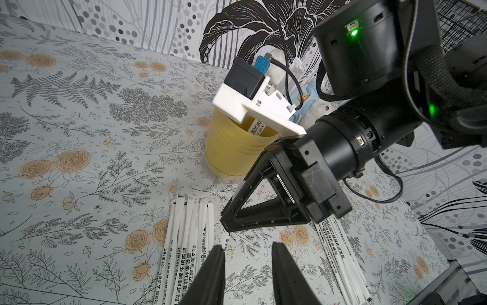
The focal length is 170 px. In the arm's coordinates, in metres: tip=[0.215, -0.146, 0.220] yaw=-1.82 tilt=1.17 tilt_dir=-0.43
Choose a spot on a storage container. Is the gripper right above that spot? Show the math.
Storage container: pixel (234, 150)
Going straight down, the gripper lands at: (190, 280)
Offset right in the picture ≈ 0.020 m
Offset up in the picture ≈ 0.147 m
Picture right, in the arm's axes = (cos(yaw), sin(yaw)) = (cos(-1.82), sin(-1.82)) = (-0.247, -0.969)
Picture up, in the arm's axes = (-sin(yaw), cos(yaw)) = (0.969, -0.247)
Move = offset right × picture right + offset up × picture up = 0.020 × (-0.247, -0.969) + 0.147 × (0.969, -0.247) = (0.138, -0.056) m
Target = tip + move = (0.215, -0.146) + (0.138, -0.056) = (0.353, -0.202) m
Length of the move = √(0.138² + (-0.056)²) = 0.149 m
Lined up (within 0.02 m)? 0.149 ≥ 0.02, so no
